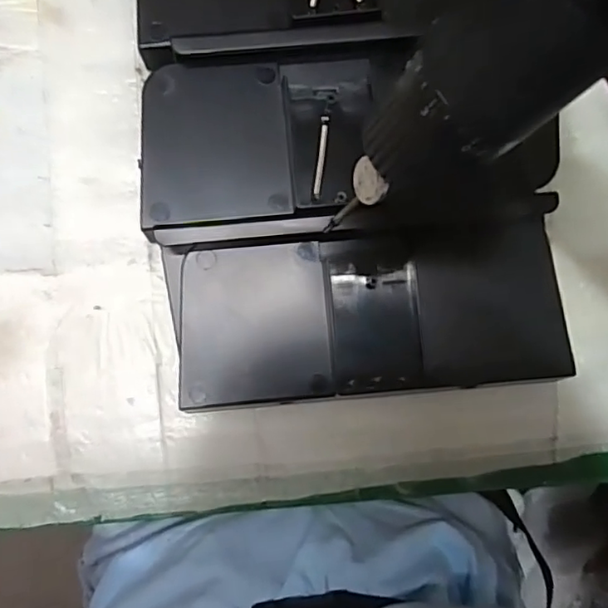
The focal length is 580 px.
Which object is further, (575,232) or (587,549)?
(587,549)

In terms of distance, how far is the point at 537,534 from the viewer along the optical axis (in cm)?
82.2

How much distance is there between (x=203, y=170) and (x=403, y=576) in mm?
274

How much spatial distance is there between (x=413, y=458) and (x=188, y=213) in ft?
0.48

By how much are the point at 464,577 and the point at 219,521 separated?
168 millimetres

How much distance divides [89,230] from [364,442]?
156 millimetres

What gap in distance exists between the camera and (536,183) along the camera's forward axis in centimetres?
25.1

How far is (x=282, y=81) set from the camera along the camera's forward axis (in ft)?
0.81

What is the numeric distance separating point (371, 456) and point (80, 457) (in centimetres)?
13.0

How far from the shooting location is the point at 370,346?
246 mm

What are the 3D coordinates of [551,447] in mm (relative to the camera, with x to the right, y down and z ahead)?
(115, 67, 269)

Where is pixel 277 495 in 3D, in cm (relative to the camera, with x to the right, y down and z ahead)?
(-1.2, 8.7, 26.5)

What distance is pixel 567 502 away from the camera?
0.86 meters

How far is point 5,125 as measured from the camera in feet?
0.85

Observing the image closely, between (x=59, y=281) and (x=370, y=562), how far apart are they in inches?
9.85

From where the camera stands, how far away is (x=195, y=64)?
249 mm

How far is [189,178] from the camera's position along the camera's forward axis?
245 mm

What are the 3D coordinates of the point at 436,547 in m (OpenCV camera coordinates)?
(0.088, 0.162, 0.386)

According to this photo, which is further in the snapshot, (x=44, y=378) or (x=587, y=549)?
(x=587, y=549)

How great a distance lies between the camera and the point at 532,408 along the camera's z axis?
0.27m
